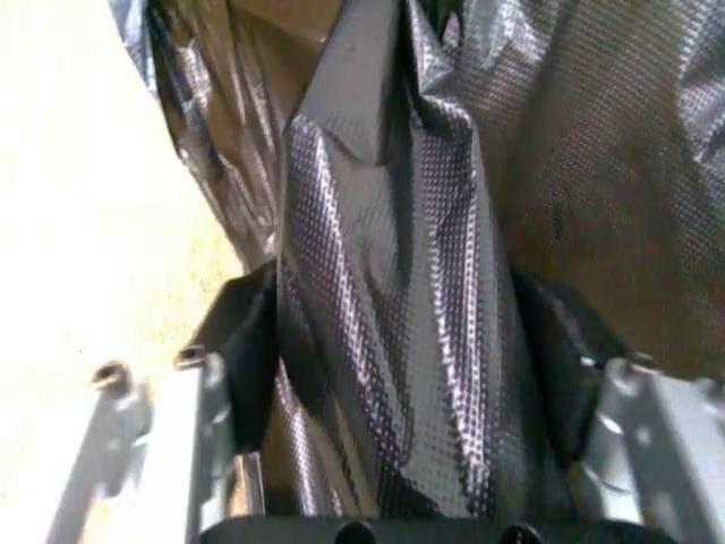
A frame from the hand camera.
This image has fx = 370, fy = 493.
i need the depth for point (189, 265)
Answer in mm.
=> Roughly 301 millimetres.
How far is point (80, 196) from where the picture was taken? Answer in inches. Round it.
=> Roughly 11 inches.
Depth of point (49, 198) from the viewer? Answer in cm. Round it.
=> Roughly 28 centimetres.
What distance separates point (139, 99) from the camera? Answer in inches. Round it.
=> Roughly 12 inches.
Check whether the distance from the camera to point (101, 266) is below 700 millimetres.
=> Yes.
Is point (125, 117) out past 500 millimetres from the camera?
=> No.
